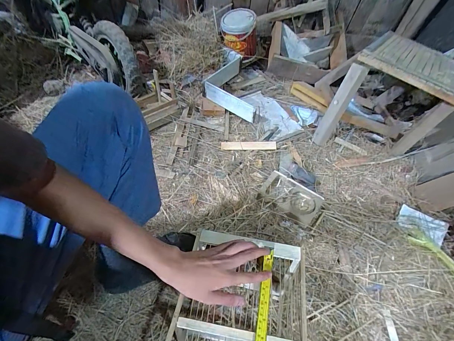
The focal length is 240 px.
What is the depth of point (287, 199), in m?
0.782
